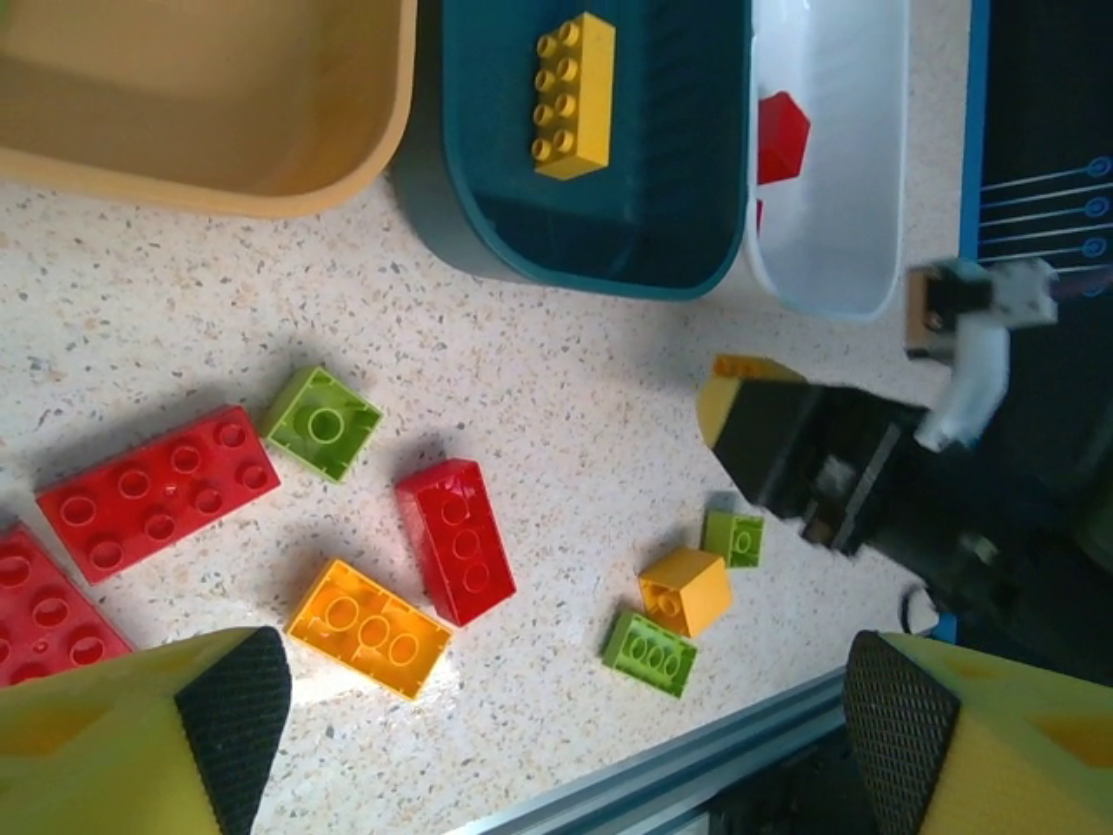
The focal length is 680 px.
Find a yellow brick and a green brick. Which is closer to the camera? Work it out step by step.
Yellow brick: pixel (574, 82), depth ≈ 29.9 cm
Green brick: pixel (644, 651), depth ≈ 37.1 cm
Depths: 29.9 < 37.1
Answer: yellow brick
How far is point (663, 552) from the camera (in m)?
0.396
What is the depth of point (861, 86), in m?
0.433
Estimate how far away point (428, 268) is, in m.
0.293
